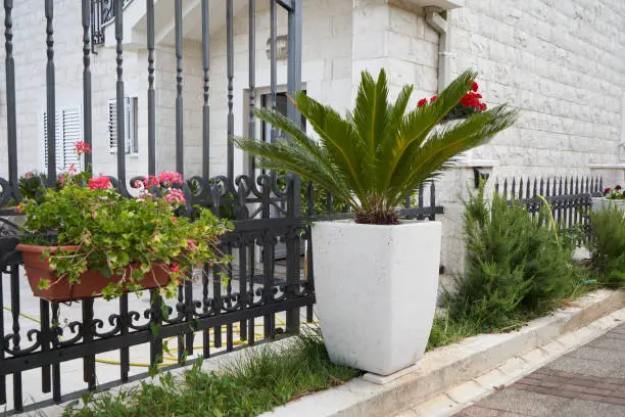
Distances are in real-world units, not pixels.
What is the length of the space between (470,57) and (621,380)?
5.03m

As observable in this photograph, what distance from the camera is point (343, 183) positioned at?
150 inches

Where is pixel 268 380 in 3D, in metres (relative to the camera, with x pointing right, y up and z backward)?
(-0.23, -0.91, -3.28)

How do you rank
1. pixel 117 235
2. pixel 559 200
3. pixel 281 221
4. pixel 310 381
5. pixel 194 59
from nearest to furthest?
1. pixel 117 235
2. pixel 310 381
3. pixel 281 221
4. pixel 559 200
5. pixel 194 59

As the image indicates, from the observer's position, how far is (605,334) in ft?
17.0

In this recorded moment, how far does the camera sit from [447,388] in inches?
151

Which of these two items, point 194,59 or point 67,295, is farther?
point 194,59

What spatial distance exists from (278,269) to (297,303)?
3.76 meters

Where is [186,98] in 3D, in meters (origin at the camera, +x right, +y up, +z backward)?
(-1.74, 1.51, -8.56)

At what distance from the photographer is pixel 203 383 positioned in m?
3.11

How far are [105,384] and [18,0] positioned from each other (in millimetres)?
9905

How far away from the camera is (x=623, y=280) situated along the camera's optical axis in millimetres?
6059

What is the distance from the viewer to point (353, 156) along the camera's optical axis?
357 centimetres

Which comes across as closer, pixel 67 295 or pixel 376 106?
pixel 67 295

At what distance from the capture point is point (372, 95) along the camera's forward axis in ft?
11.3

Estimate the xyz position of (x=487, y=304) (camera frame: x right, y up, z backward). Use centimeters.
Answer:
(129, -70, -457)

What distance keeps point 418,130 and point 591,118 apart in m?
9.06

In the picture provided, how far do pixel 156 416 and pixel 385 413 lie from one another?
48.5 inches

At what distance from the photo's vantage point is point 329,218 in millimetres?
4363

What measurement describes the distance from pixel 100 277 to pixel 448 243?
11.4ft

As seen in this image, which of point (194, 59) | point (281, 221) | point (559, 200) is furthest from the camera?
point (194, 59)

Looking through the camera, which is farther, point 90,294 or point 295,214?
point 295,214

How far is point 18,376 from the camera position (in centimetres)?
290
